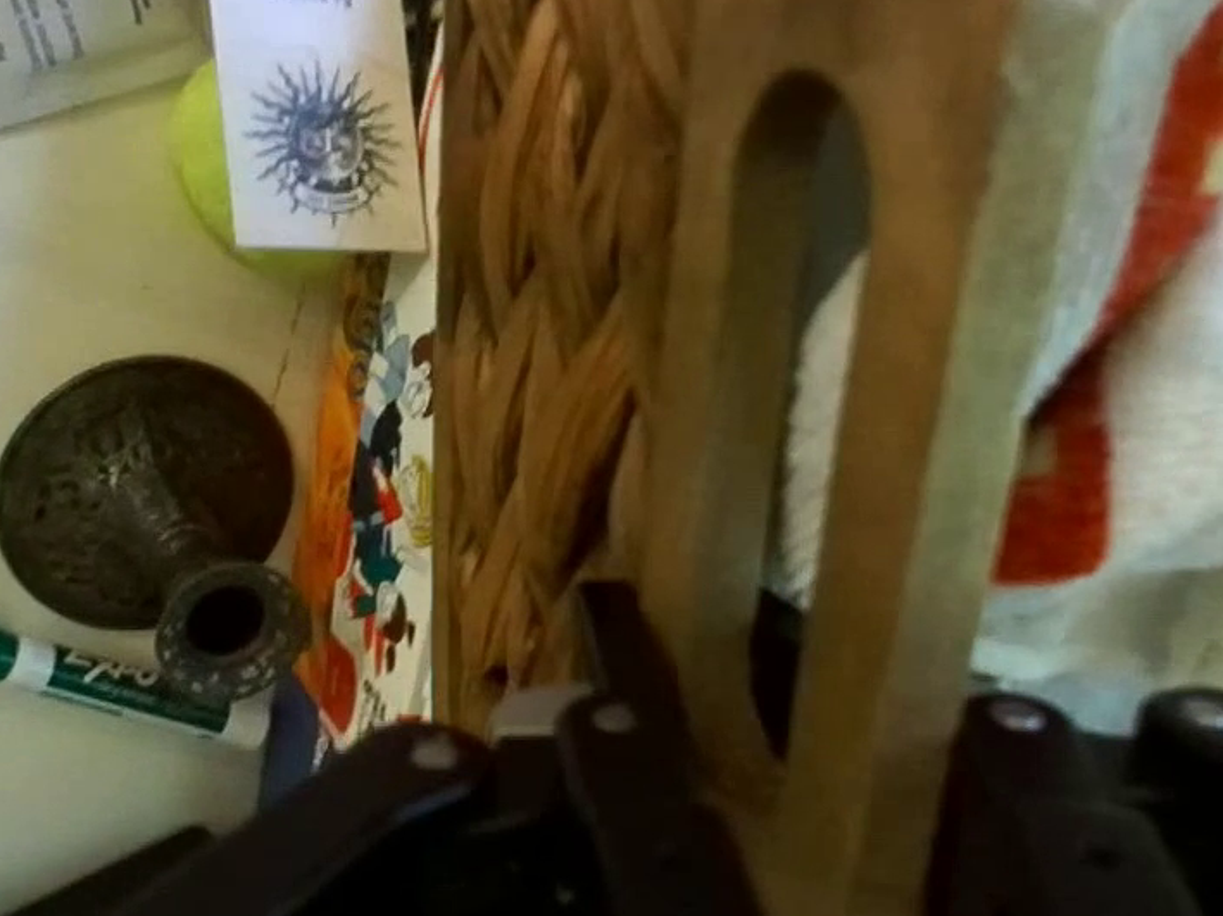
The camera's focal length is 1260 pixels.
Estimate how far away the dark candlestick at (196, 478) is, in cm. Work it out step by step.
Actual size ≈ 9.1 cm
Opposite edges: (102, 629), (253, 389)
Size in pixels = sqrt((253 - 102)^2 + (629 - 389)^2) = 284 px
Distance = focal length * actual size / size in pixels = 1260 * 9.1 / 284 = 40.4 cm
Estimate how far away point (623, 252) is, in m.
0.144
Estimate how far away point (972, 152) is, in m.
0.091
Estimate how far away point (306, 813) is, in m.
0.112
